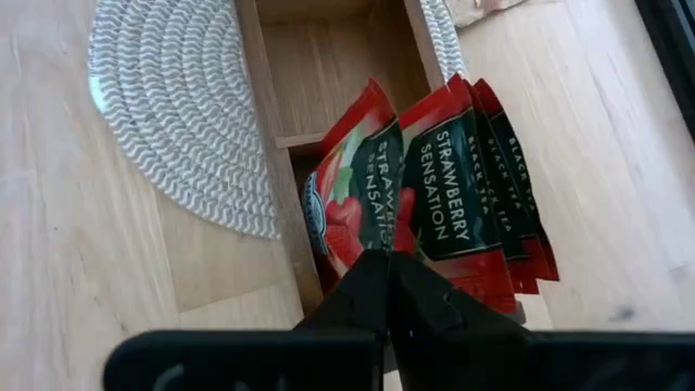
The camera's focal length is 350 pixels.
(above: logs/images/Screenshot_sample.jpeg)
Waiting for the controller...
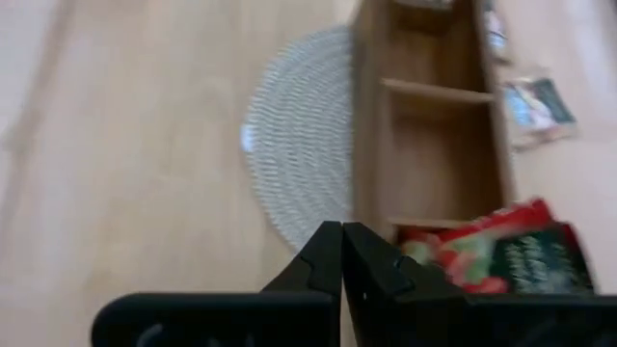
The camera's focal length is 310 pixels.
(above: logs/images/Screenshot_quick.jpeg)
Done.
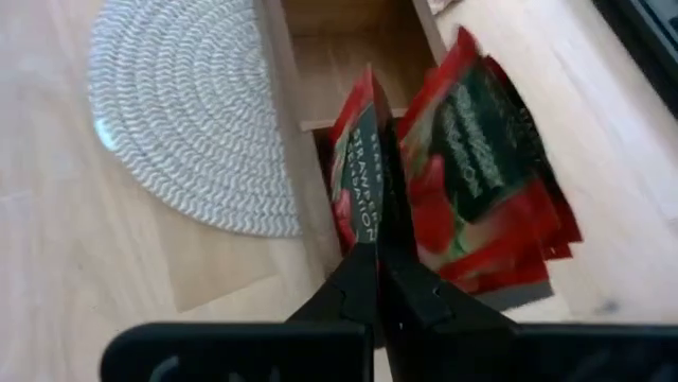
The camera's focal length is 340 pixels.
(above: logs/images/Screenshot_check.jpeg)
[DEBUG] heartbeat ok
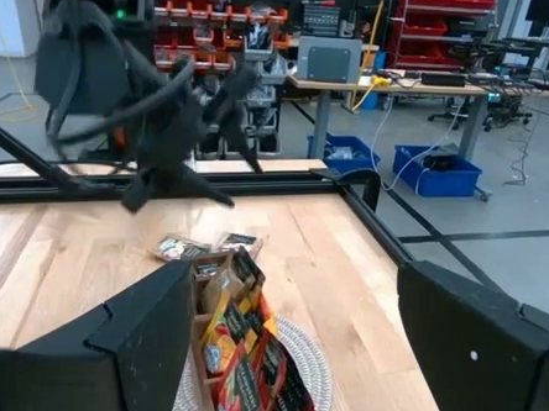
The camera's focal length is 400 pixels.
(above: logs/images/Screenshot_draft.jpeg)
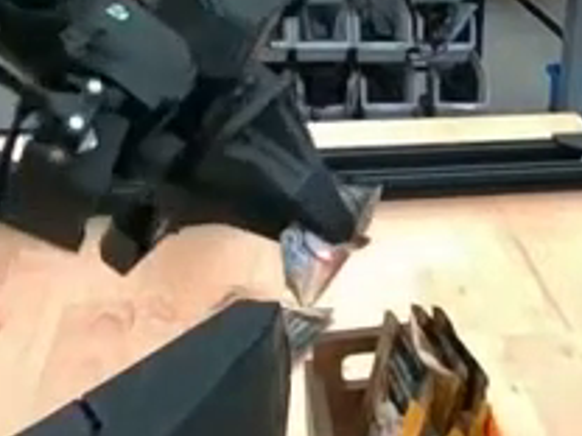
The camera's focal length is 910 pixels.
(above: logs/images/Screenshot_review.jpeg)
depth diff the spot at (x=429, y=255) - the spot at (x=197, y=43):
30.8 centimeters
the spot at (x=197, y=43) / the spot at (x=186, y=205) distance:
7.6 centimeters
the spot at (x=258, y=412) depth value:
9.3 centimeters
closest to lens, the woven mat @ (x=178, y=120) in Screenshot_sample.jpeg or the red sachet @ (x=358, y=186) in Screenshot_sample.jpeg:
the red sachet
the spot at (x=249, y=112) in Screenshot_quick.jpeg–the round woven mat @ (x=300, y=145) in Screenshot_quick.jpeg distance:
4.2 centimeters
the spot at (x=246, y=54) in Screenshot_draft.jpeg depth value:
210.5 centimeters
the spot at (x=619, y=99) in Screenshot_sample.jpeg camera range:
24.1 centimeters
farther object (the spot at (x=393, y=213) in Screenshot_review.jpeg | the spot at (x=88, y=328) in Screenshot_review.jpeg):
the spot at (x=393, y=213) in Screenshot_review.jpeg
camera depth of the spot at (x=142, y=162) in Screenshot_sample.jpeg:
17.0 centimeters
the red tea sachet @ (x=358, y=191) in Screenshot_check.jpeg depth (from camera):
10.5 centimeters
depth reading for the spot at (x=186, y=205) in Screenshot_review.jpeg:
40.3 centimeters
